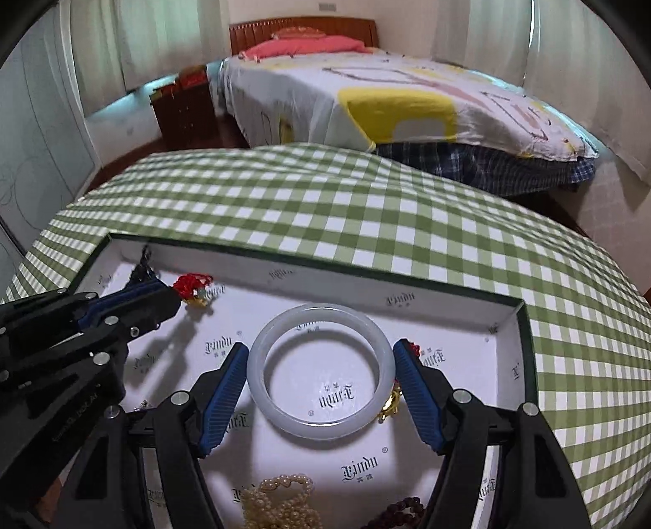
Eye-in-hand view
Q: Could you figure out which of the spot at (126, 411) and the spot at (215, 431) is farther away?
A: spot at (126, 411)
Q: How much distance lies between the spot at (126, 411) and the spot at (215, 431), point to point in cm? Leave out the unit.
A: 11.5
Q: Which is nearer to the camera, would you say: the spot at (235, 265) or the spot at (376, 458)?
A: spot at (376, 458)
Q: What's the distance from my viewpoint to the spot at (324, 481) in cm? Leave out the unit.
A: 9.5
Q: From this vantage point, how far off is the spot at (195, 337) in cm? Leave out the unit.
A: 14.8
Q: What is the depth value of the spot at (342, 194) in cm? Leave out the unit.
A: 22.8
